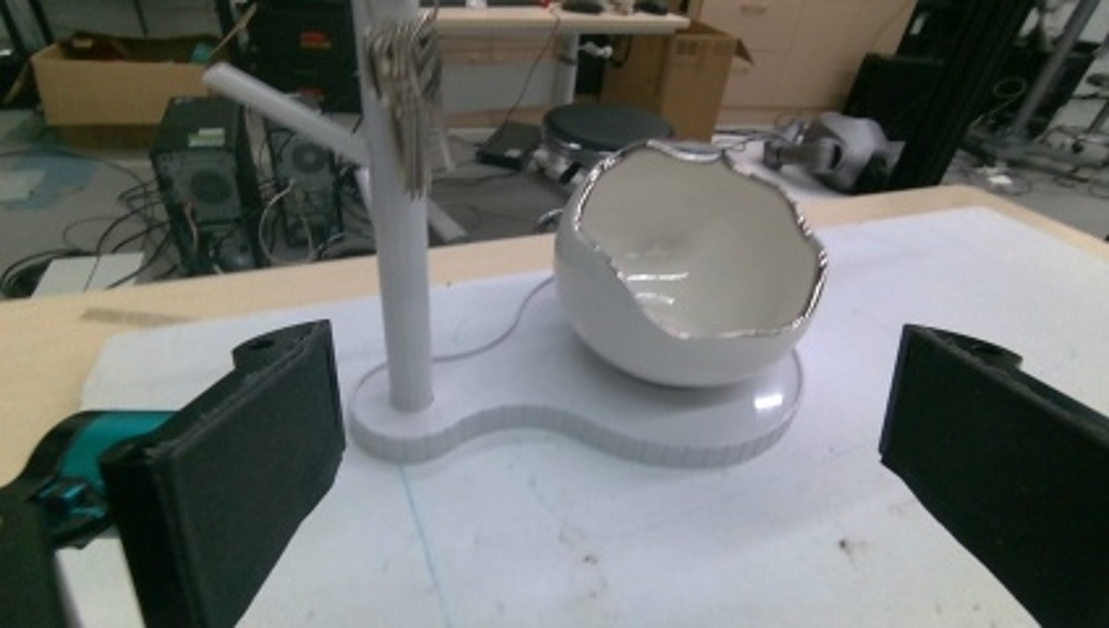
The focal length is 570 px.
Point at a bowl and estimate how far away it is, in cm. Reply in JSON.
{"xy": [691, 257], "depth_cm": 34.1}
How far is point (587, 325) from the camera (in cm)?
27.5
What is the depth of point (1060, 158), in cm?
295.6
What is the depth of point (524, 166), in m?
2.28
